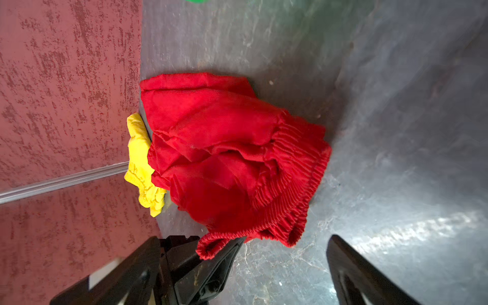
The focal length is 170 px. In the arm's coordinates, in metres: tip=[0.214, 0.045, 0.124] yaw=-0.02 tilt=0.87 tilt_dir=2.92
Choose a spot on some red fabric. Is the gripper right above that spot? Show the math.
Red fabric: pixel (238, 158)
Going straight down, the gripper lands at: (294, 205)
Offset right in the image ≈ -0.076 m
Offset up in the image ≈ 0.010 m
Image right, in the arm's axes = (cos(yaw), sin(yaw)) = (cos(-0.02), sin(-0.02)) = (1.000, -0.020)
Image up, in the arm's axes = (-sin(yaw), cos(yaw)) = (0.020, 1.000)
Move = offset right · image right + offset up · image up = -0.076 · (1.000, -0.020) + 0.010 · (0.020, 1.000) = (-0.076, 0.012) m
Goal = tip + move = (0.214, 0.045) + (-0.076, 0.012) = (0.138, 0.057) m
Distance to move = √((-0.076)² + 0.012²) = 0.077 m
Lined up (within 0.02 m)? 0.077 ≥ 0.02, so no
